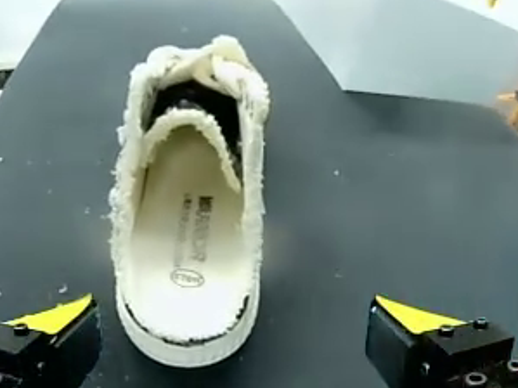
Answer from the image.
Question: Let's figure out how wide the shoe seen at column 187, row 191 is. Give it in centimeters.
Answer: Roughly 8 cm.

